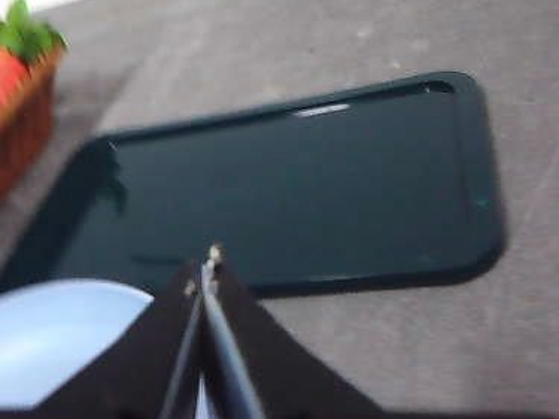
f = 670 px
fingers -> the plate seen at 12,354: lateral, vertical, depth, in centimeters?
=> Left 9.3 centimeters, down 13.9 centimeters, forward 16.6 centimeters.
